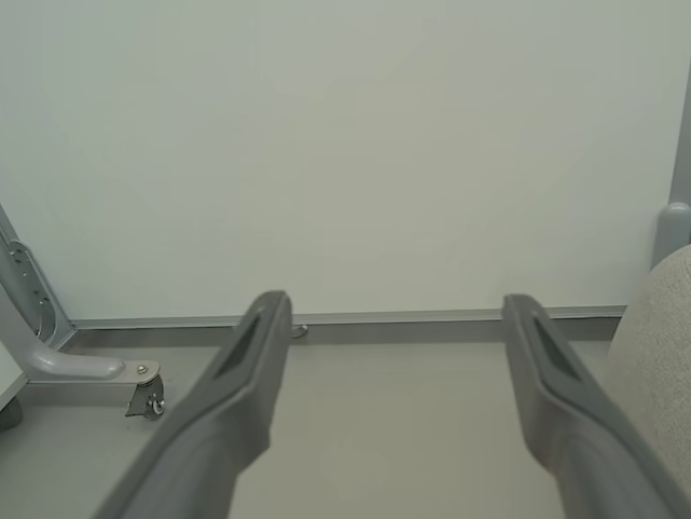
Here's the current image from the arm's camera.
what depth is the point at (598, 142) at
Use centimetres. 64.3 centimetres
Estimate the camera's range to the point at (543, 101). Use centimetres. 63.6 centimetres
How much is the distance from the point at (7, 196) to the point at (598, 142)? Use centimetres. 82.7 centimetres
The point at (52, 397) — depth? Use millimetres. 903 millimetres
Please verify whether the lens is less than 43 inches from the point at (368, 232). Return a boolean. true
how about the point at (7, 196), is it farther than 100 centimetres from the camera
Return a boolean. false
